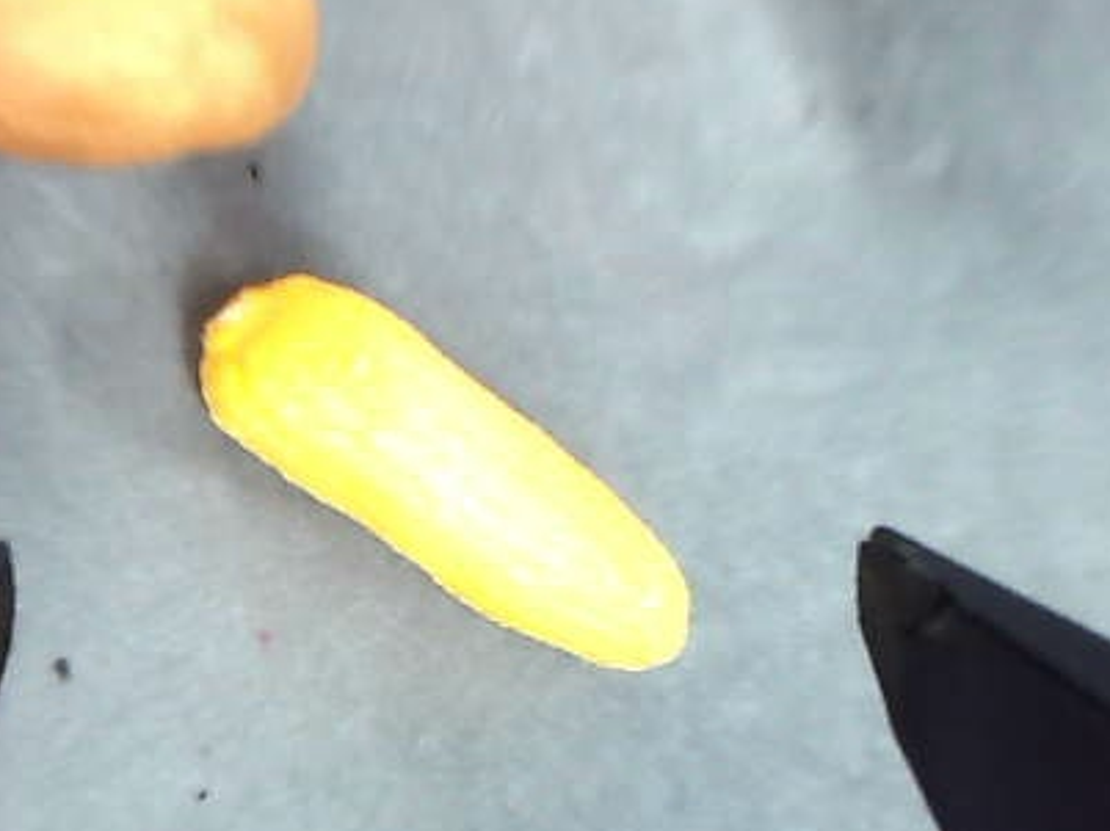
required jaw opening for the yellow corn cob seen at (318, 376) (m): 0.04
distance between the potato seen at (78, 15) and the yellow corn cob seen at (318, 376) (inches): 3
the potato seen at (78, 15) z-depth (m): 0.24
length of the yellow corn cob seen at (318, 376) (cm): 13
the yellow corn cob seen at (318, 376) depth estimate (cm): 25
